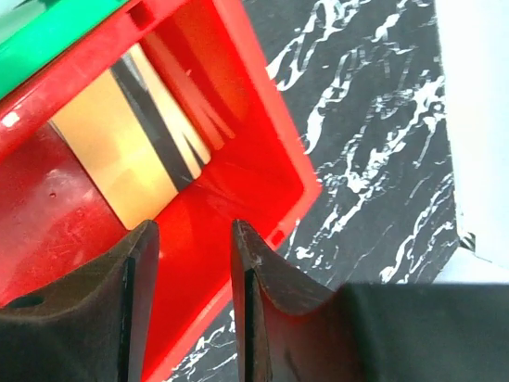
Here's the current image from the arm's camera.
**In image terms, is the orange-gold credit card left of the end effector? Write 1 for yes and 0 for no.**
1

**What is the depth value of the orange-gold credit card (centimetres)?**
20.2 centimeters.

